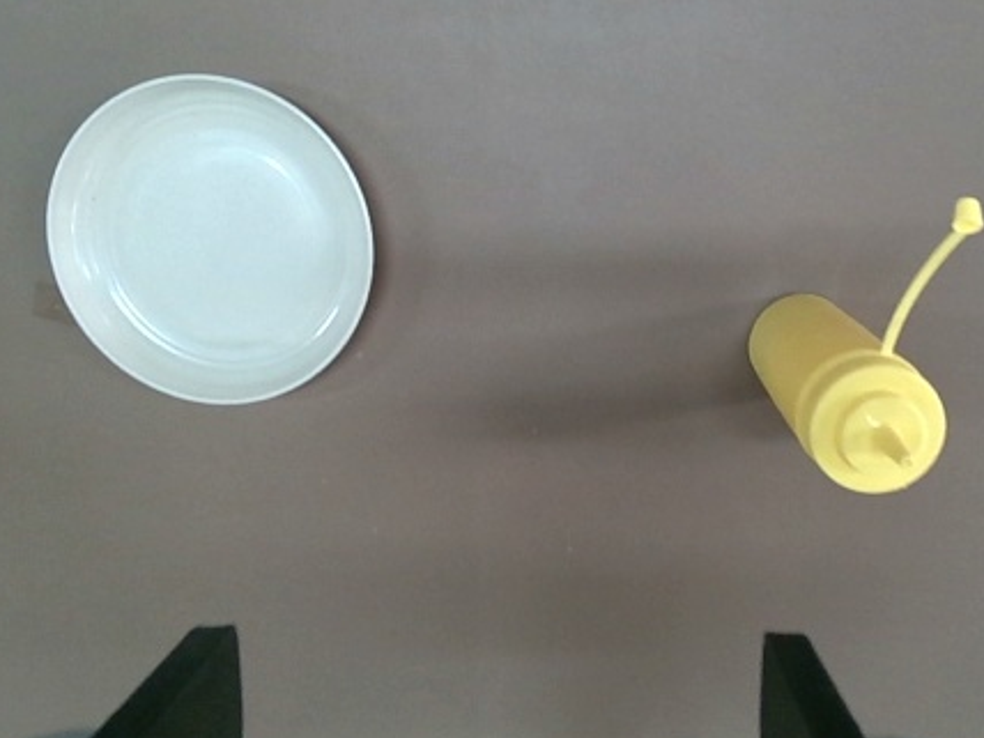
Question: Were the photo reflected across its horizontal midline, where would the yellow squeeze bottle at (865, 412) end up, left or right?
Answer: right

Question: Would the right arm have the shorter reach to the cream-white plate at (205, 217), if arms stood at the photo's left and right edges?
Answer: no

